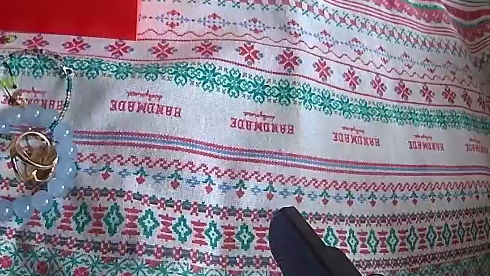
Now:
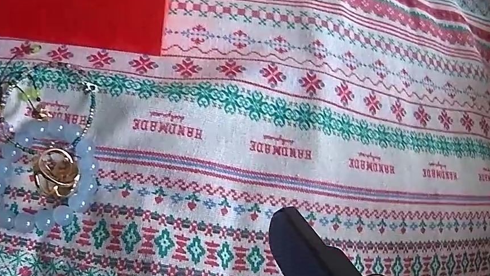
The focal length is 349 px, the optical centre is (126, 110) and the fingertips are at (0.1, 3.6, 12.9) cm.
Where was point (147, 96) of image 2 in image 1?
[124, 77]
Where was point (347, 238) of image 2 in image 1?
[338, 212]
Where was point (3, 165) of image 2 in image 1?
out of view
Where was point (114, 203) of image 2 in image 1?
[95, 186]
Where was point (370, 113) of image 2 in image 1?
[350, 88]
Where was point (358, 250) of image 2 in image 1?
[350, 224]
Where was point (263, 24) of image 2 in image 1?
[237, 7]
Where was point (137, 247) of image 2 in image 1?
[120, 228]
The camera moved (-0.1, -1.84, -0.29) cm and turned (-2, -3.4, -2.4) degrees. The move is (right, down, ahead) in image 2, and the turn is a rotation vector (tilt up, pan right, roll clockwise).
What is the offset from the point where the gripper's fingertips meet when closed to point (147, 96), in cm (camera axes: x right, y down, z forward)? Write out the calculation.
Match in image 1: (124, 77)
Lens distortion: small
Corrected for the turn = (124, 77) rotated by (2, 3.4, 2.4) degrees = (146, 65)
Disparity in y = 65 − 96 = -31 px
Pixels from centre = 65 − 110 = -45 px
Depth = (focal length × move down − pixels from centre × move ahead) ÷ disparity = (349 × (-1.84) − (-45) × (-0.29)) ÷ (-31) = (-642.16 − 13.05) ÷ (-31) = -655.21 ÷ (-31) = 21.1 cm
Right of the camera = (x − centre x) × depth ÷ focal length = (147 − 126) × 21.1 ÷ 349 = 1.3 cm
Down from the camera = (y − centre y) × depth ÷ focal length = (96 − 110) × 21.1 ÷ 349 = -0.8 cm
From the fingertips = (right, down, depth) − fingertips = (1.3, -0.8, 21.1) − (0.1, 3.6, 12.9) = (1.2, -4.4, 8.2) cm
Would closing now pinch that exact spot? no
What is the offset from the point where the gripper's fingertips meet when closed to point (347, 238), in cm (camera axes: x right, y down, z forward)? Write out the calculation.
Match in image 1: (338, 212)
Lens distortion: too large to triangulate
Depth by eye ≈ 17.7 cm
Right of the camera ≈ 13.9 cm
Down from the camera ≈ 8.0 cm
From the fingertips = (right, down, depth) − fingertips = (13.9, 8.0, 17.7) − (0.1, 3.6, 12.9) = (13.8, 4.4, 4.8) cm
Would closing now pinch that exact spot? no
